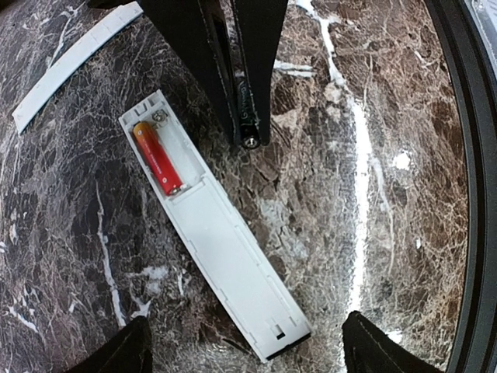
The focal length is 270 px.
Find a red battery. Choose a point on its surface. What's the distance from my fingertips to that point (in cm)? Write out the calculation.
Where the fingertips would meet: pixel (248, 328), depth ~ 9.2 cm
Red battery: pixel (145, 135), depth ~ 13.1 cm
Ahead = object depth - fingertip depth = 13.1 - 9.2 = 3.9 cm
Right of the fingertips ~ -5.3 cm
Down from the fingertips ~ -8.1 cm
Straight-line distance = sqrt(ahead**2 + right**2 + down**2) = sqrt(3.9**2 + (-5.3)**2 + (-8.1)**2) = 10.4 cm
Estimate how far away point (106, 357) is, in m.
0.060
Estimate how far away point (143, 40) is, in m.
0.170
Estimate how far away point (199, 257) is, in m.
0.118
